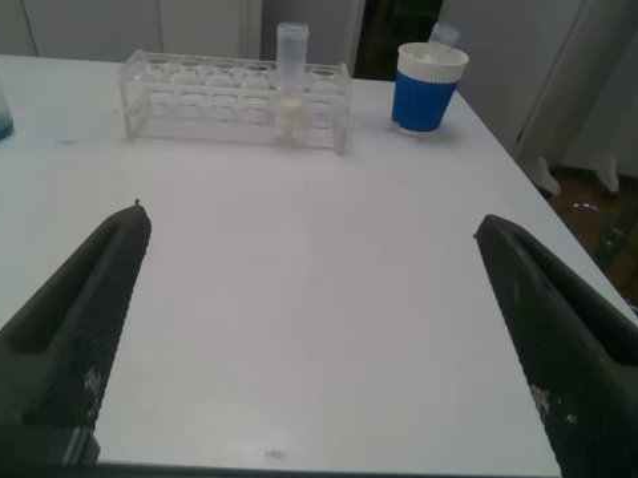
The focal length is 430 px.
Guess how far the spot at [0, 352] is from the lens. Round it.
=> around 3 inches
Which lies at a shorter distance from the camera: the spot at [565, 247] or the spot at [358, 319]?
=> the spot at [358, 319]
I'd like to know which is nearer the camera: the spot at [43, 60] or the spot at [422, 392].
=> the spot at [422, 392]
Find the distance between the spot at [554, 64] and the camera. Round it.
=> around 58 inches
